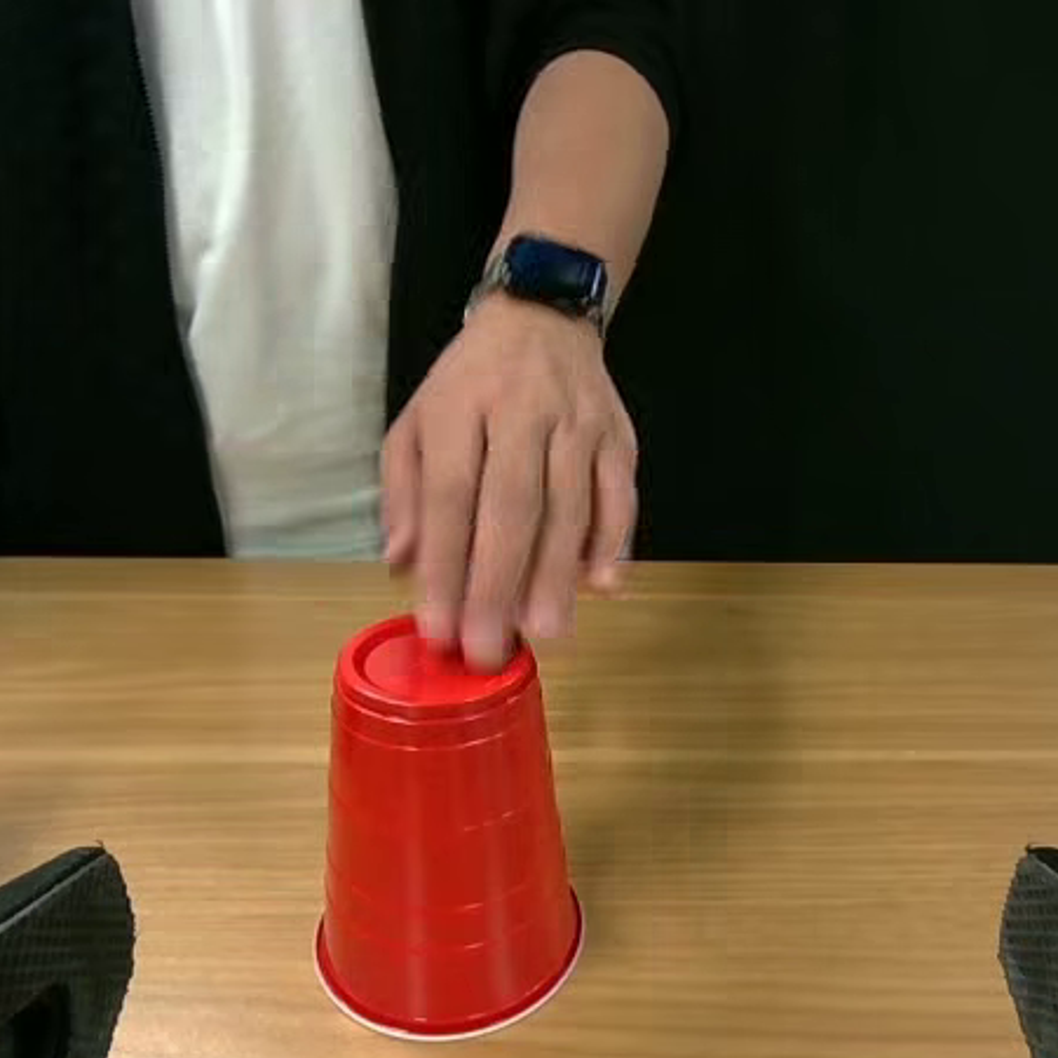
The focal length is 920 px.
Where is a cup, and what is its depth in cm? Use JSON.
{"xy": [444, 831], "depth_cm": 27.0}
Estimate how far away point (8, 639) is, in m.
0.537
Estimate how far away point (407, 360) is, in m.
0.639
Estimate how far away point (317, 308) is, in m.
0.615
